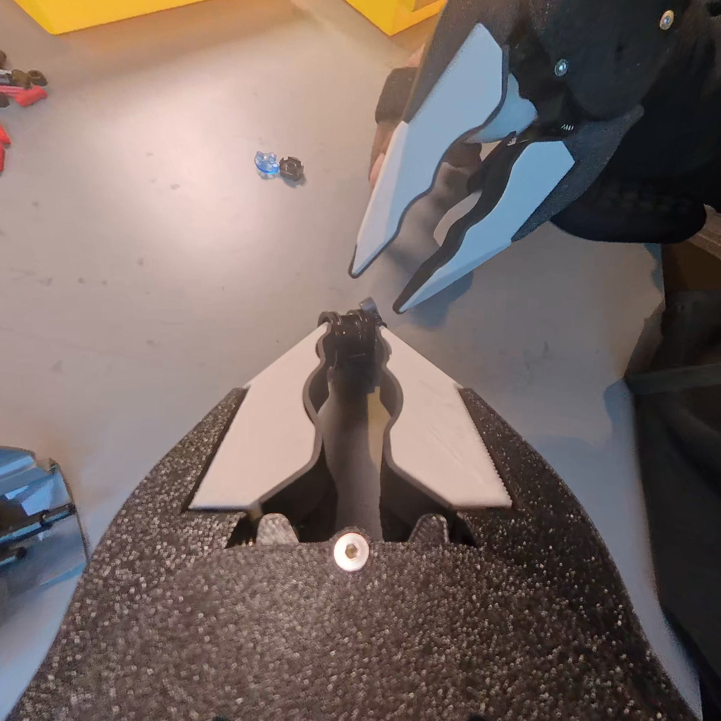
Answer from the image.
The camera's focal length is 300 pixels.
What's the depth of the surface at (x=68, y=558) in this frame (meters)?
0.117
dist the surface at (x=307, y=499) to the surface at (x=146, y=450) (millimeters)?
105
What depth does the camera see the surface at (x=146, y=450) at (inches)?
5.3
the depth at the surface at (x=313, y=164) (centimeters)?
21.0
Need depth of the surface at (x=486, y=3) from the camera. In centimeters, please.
10.9
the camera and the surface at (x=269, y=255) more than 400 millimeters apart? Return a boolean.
False
